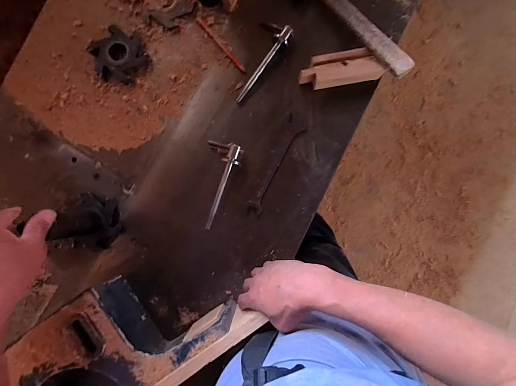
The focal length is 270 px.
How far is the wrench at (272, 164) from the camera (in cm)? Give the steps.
Edges: (298, 116), (250, 214)
True size parallel to the image plane ≈ 21.0 cm
Apparent size = √((298 - 250)² + (214 - 116)²) = 109 px
Distance = focal length × true size / apparent size = 270 × 21.0 / 109 = 52.0 cm
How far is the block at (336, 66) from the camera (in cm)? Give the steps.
Edges: (298, 81), (384, 66)
True size parallel to the image plane ≈ 16.6 cm
Apparent size = √((384 - 298)² + (81 - 66)²) = 87 px
Distance = focal length × true size / apparent size = 270 × 16.6 / 87 = 51.5 cm
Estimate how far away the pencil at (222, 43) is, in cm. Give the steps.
Edges: (197, 17), (245, 72)
True size parallel to the image plane ≈ 14.6 cm
Apparent size = √((245 - 197)² + (72 - 17)²) = 73 px
Distance = focal length × true size / apparent size = 270 × 14.6 / 73 = 54.0 cm
